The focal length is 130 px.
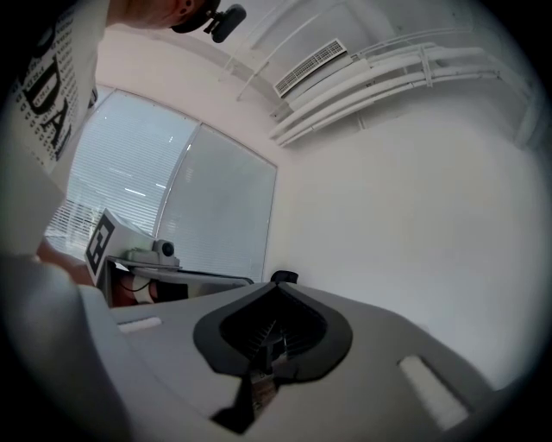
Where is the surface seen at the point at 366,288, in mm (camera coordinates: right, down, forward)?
(780, 607, 923)

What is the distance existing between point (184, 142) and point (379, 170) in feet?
6.550

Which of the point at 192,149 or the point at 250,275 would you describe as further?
the point at 250,275

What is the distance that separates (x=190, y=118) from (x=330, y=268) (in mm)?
2253

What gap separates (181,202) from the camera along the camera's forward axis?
1041 millimetres

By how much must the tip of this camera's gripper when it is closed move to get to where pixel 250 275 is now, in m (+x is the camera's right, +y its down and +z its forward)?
(-0.303, 0.607, 1.320)

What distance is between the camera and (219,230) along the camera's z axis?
1258 millimetres

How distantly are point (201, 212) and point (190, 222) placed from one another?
0.140 metres

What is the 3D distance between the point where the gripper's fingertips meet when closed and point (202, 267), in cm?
129.1

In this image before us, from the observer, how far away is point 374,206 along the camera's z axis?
3.432 feet

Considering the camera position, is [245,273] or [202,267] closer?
[202,267]

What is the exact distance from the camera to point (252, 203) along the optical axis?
5.057 ft

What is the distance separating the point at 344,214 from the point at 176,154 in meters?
1.814

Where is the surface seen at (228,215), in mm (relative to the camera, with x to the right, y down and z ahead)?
(-522, -39, 1334)

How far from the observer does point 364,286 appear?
946mm

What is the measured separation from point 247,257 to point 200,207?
29.23 inches

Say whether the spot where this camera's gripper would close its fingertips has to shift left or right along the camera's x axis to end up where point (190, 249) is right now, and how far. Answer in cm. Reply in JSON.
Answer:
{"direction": "left", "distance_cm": 79.5}

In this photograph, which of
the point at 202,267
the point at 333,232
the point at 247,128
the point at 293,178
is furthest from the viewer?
the point at 293,178

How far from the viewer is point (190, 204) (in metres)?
1.092

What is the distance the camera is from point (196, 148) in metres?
1.142

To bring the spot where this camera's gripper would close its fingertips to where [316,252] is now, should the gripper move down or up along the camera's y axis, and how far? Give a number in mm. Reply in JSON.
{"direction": "down", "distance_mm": 325}

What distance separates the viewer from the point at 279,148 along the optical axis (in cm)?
194.5

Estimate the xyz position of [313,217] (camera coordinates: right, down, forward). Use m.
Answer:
(0.446, -0.024, 1.569)

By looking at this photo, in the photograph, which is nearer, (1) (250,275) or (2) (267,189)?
(1) (250,275)

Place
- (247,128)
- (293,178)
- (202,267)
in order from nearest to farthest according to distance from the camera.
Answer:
(202,267), (247,128), (293,178)

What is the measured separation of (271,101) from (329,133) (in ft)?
4.320

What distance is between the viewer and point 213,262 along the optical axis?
118.2 centimetres
